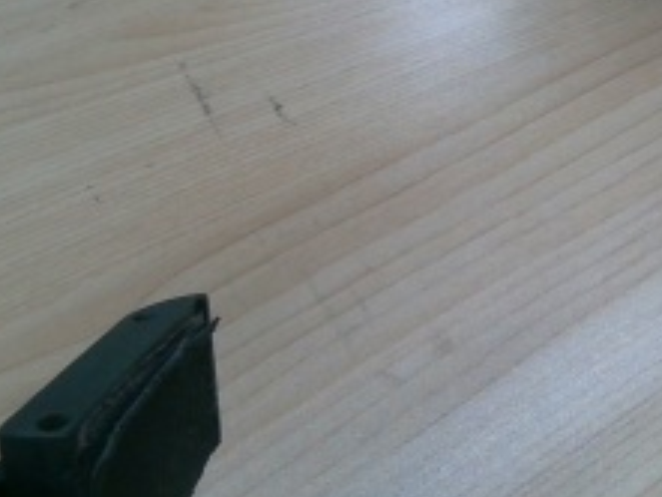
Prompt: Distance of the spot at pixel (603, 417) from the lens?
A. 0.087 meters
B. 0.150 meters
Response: B

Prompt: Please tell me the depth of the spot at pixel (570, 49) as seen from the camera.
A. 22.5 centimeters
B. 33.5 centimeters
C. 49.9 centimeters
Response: A

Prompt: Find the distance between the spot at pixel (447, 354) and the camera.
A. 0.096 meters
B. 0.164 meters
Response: B

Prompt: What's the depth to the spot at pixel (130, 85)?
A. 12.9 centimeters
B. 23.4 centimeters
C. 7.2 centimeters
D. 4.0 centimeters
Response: B

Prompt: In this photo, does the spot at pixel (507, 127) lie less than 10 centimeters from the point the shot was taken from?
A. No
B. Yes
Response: A

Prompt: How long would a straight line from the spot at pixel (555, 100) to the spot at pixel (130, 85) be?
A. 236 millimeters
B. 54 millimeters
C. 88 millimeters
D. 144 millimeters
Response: D

